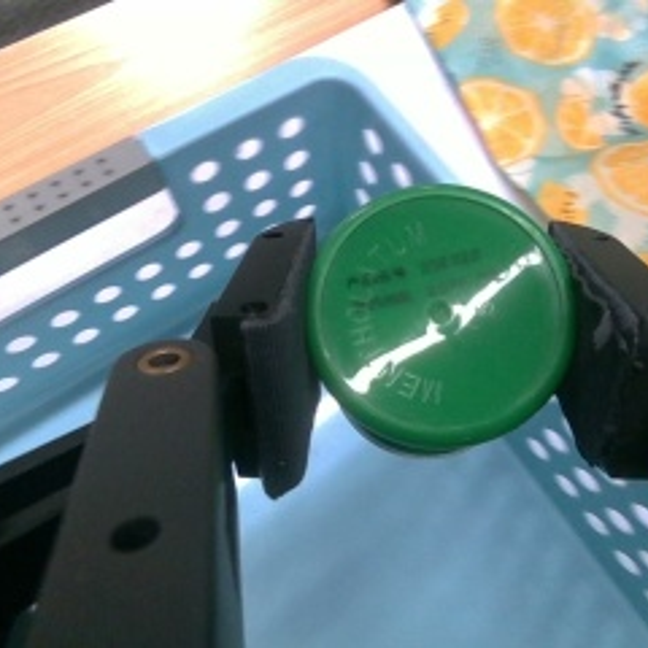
Operator: Should the camera pan right to bring the green-capped bottle located at x=441, y=317 to the centre of the shot?
Robot: yes
Operator: Dragging the green-capped bottle located at x=441, y=317 to the left in the image: toward the centre or away from the centre?
Robot: toward the centre
